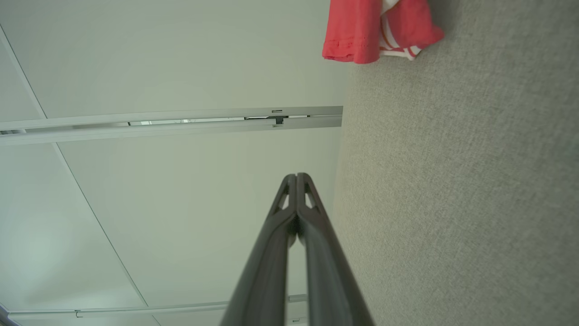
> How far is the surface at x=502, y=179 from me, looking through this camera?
Its depth is about 4.9 inches.
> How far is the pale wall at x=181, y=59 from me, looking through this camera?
Its depth is about 26.1 inches.
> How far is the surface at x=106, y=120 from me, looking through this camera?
Its depth is about 28.2 inches.
